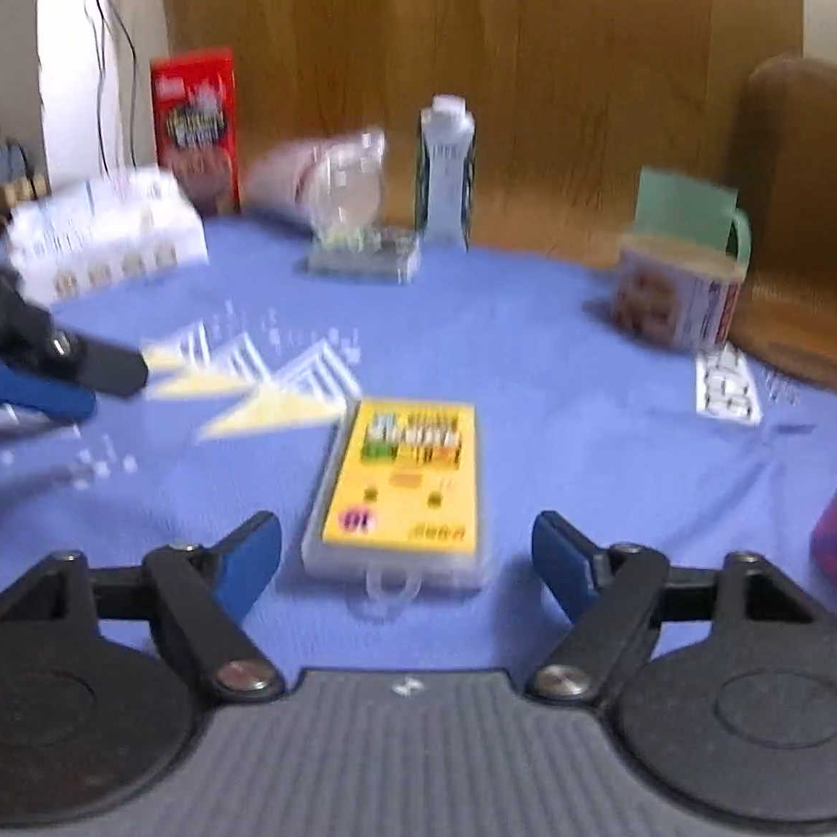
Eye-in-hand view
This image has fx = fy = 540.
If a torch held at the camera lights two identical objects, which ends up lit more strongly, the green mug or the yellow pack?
the yellow pack
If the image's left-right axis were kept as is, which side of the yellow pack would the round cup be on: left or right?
right
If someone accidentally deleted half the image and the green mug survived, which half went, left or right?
left
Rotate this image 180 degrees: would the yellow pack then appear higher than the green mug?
yes
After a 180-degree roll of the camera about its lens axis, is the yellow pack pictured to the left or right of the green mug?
right
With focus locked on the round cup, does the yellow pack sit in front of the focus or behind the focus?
in front of the focus
